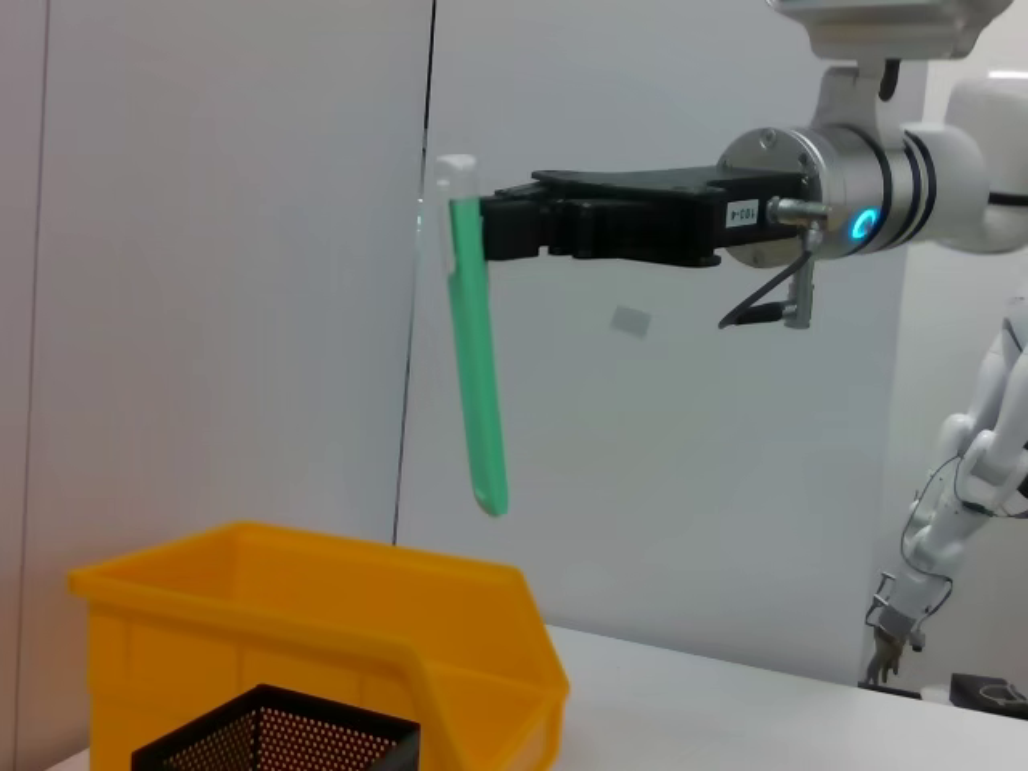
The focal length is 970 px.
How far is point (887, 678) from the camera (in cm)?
209.3
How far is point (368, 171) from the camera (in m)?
0.77
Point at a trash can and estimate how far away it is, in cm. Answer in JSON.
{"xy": [323, 635], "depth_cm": 42.3}
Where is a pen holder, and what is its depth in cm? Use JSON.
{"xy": [281, 731], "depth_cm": 38.0}
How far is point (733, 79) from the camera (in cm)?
76.0
